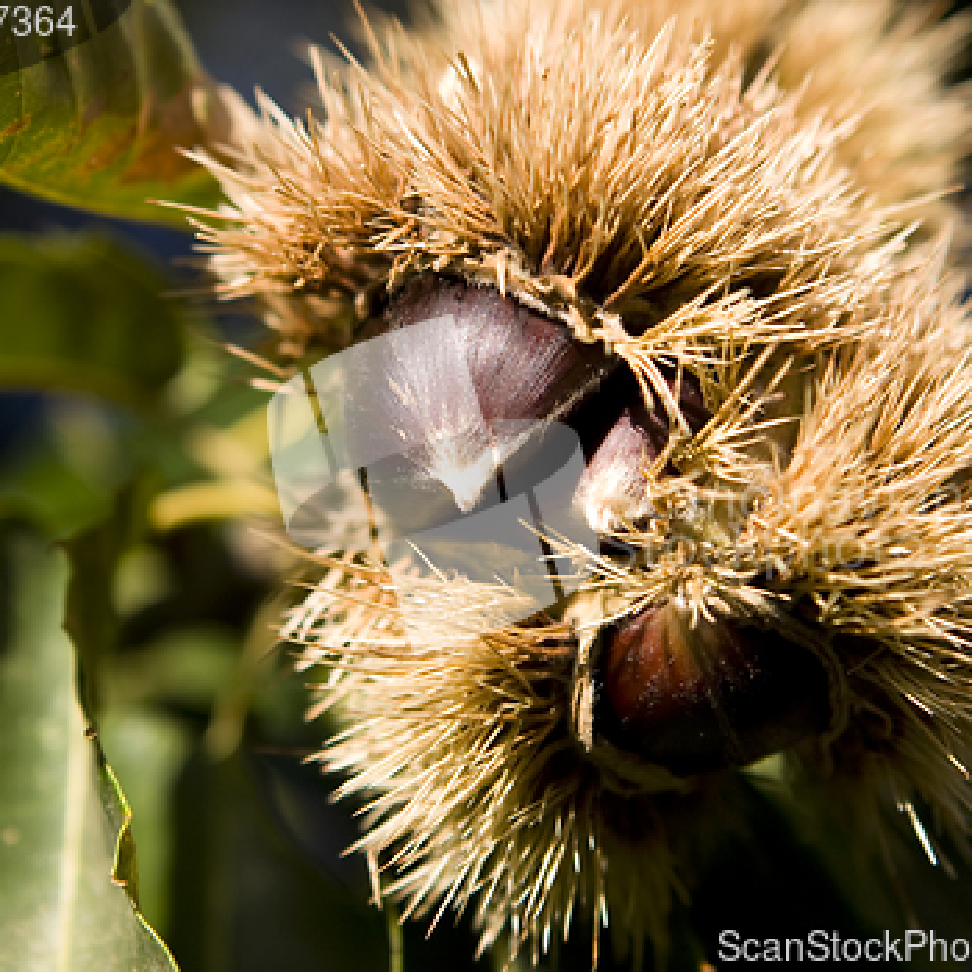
Query: What's the distance between the brown chestnut nut at column 704, row 690 and the surface at column 626, row 806, in cm? No need to be exact.
Result: 2
Query: What's the camera depth reading for the brown chestnut nut at column 704, row 690, in cm? No need to be exact.
Result: 16
Query: So how far away from us is the surface at column 340, row 317 in this picture, in cm? No need to be exact.
Result: 17
Query: Tell me how far it is between the surface at column 590, row 531 and the surface at column 340, row 317. In cm, please. No need to be exact.
Result: 4
Query: The surface at column 590, row 531 is how far from the camera, in cm? No need to be exact.
Result: 16
Query: what is distance of the surface at column 817, row 312 to the camera
In cm, please. No need to be exact.
Result: 16
Query: Compute the depth of the surface at column 626, row 806 in camera coordinates. In cm, please. No need to be exact.
Result: 17
